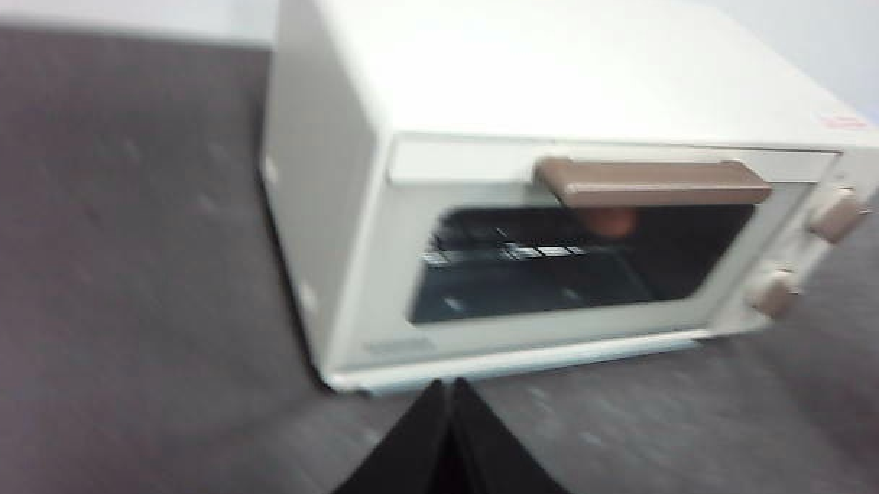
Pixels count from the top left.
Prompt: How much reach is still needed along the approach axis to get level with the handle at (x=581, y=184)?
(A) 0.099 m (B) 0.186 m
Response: B

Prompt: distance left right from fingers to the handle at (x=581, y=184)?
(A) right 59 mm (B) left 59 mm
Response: A

